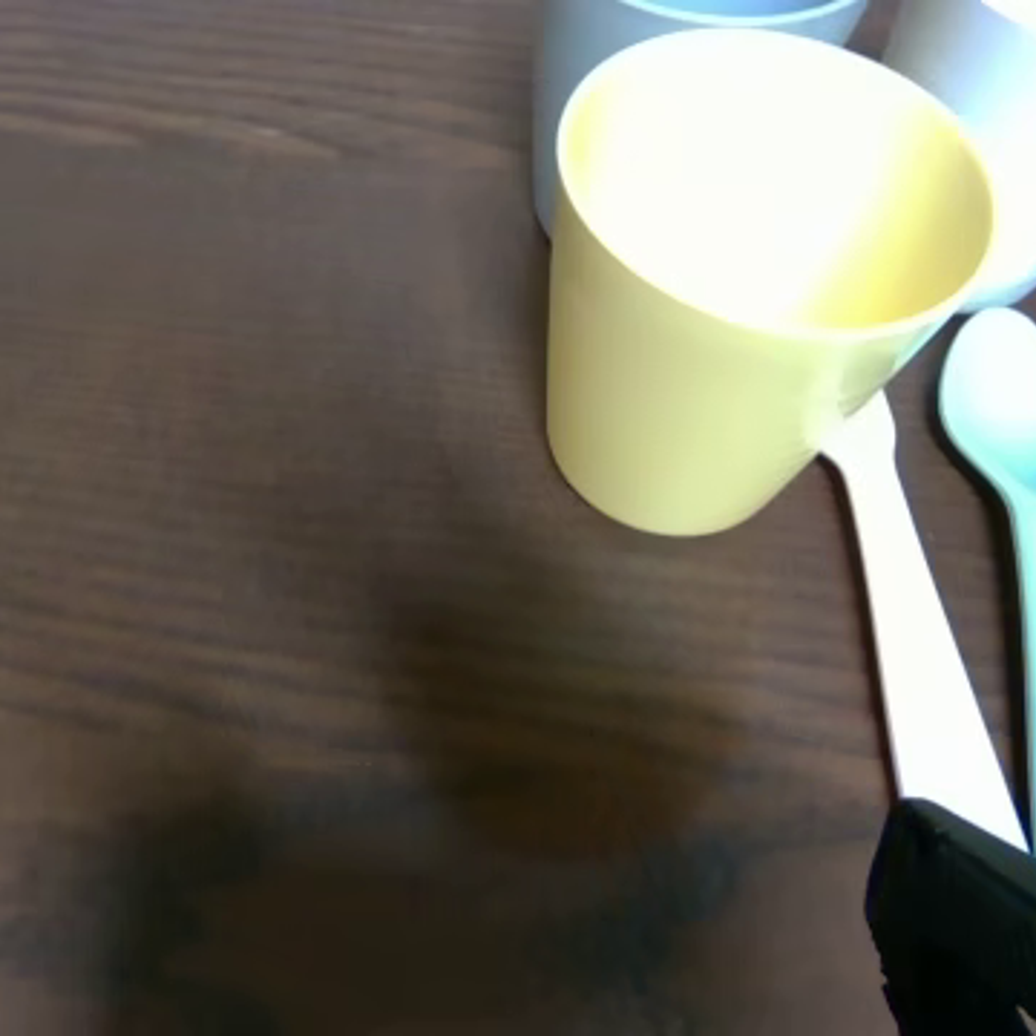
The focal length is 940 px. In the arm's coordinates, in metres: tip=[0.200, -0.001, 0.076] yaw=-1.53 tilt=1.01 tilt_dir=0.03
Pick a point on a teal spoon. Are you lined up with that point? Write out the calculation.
Teal spoon: pixel (1011, 418)
Going straight down, the gripper lands at: (393, 959)
Error right in the picture ≈ 0.150 m
Error up in the picture ≈ 0.122 m
Picture right, in the arm's axes = (cos(yaw), sin(yaw)) = (cos(-1.53), sin(-1.53)) = (0.041, -0.999)
Picture up, in the arm's axes = (-sin(yaw), cos(yaw)) = (0.999, 0.041)
Move = error right × picture right + error up × picture up = 0.150 × (0.041, -0.999) + 0.122 × (0.999, 0.041) = (0.128, -0.145) m
Target = tip + move = (0.200, -0.001) + (0.128, -0.145) = (0.328, -0.146) m
Length of the move = √(0.128² + (-0.145)²) = 0.193 m
Lined up (within 0.02 m)? 0.193 ≥ 0.02, so no
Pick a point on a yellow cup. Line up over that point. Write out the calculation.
Yellow cup: pixel (772, 220)
Going straight down, the gripper lands at: (393, 959)
Error right in the picture ≈ 0.079 m
Error up in the picture ≈ 0.142 m
Picture right, in the arm's axes = (cos(yaw), sin(yaw)) = (cos(-1.53), sin(-1.53)) = (0.041, -0.999)
Picture up, in the arm's axes = (-sin(yaw), cos(yaw)) = (0.999, 0.041)
Move = error right × picture right + error up × picture up = 0.079 × (0.041, -0.999) + 0.142 × (0.999, 0.041) = (0.145, -0.073) m
Target = tip + move = (0.200, -0.001) + (0.145, -0.073) = (0.345, -0.074) m
Length of the move = √(0.145² + (-0.073)²) = 0.162 m
Lined up already (within 0.02 m)? 0.162 ≥ 0.02, so no
